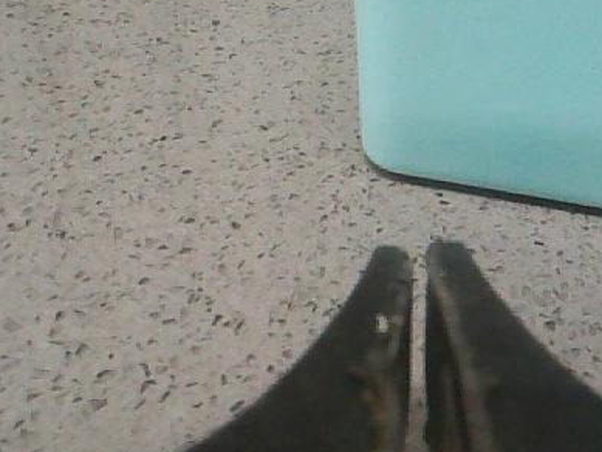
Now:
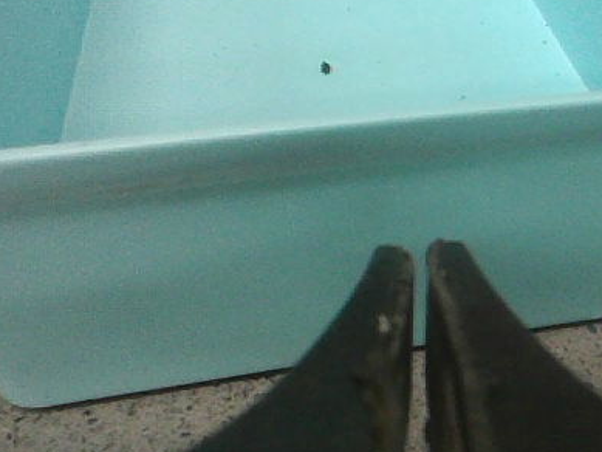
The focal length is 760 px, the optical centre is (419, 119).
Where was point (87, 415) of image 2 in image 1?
[439, 196]
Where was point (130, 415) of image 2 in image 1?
[482, 209]
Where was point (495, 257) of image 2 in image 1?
out of view
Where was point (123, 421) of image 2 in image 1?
[473, 212]
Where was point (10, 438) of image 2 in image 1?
[363, 193]
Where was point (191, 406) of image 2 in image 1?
[544, 221]
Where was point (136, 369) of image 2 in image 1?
[512, 151]
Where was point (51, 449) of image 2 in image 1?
[402, 213]
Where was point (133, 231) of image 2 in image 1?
out of view
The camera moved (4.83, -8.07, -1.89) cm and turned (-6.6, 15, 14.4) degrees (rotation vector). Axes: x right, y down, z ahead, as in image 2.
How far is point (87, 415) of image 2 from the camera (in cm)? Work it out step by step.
In image 1: (439, 196)
Lens distortion: small
Corrected for the turn = (439, 196) rotated by (6.6, -15, -14.4) degrees = (247, 127)
Parallax in y = 127 - 415 = -288 px
Pixels from centre = 127 - 119 = 8 px
Depth = (focal length * move down - pixels from centre * move ahead) / parallax = (760 * (-8.07) - 8 * (-1.89)) / (-288) = (-6133.2 - (-15.12)) / (-288) = -6118.08 / (-288) = 21.2 cm
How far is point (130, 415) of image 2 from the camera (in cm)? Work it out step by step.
In image 1: (482, 209)
Lens distortion: small
Corrected for the turn = (482, 209) rotated by (6.6, -15, -14.4) degrees = (293, 128)
Parallax in y = 128 - 415 = -287 px
Pixels from centre = 128 - 119 = 9 px
Depth = (focal length * move down - pixels from centre * move ahead) / parallax = (760 * (-8.07) - 9 * (-1.89)) / (-287) = (-6133.2 - (-17.01)) / (-287) = -6116.19 / (-287) = 21.3 cm
